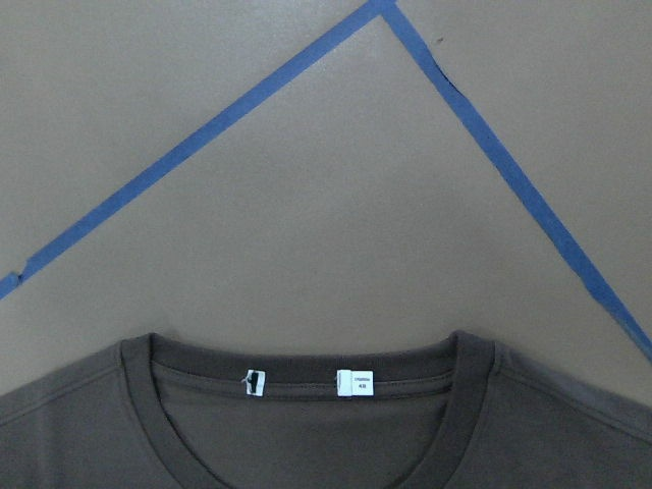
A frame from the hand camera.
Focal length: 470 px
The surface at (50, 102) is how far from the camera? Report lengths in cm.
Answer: Approximately 28.5 centimetres.
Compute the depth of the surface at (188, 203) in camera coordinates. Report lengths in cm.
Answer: Approximately 27.1 centimetres.
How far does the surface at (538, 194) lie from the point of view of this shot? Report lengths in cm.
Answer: Approximately 24.5 centimetres.
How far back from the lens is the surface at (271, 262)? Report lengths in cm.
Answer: Approximately 26.3 centimetres.
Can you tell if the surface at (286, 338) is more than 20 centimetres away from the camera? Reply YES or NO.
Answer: YES.
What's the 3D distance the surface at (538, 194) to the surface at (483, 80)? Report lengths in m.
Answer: Approximately 0.067 metres.
